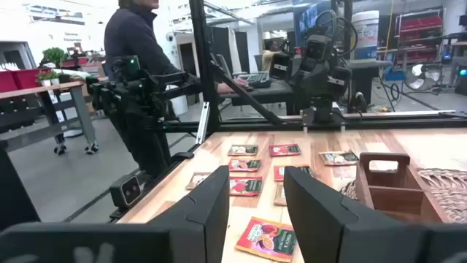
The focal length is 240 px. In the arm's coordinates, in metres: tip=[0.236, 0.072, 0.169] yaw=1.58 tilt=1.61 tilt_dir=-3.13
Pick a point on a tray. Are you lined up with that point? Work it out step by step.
Tray: at (392, 192)
Going straight down, the gripper lands: below the picture
Offset right in the picture ≈ 0.194 m
Offset up in the picture ≈ 0.177 m
Picture right, in the arm's axes = (cos(yaw), sin(yaw)) = (cos(1.58), sin(1.58)) = (-0.009, 1.000)
Picture up, in the arm's axes = (-sin(yaw), cos(yaw)) = (-1.000, -0.009)
Move = offset right × picture right + offset up × picture up = 0.194 × (-0.009, 1.000) + 0.177 × (-1.000, -0.009) = (-0.179, 0.192) m
Goal = tip + move = (0.236, 0.072) + (-0.179, 0.192) = (0.057, 0.264) m
Length of the move = √((-0.179)² + 0.192²) = 0.262 m
Lined up (within 0.02 m)? 0.262 ≥ 0.02, so no
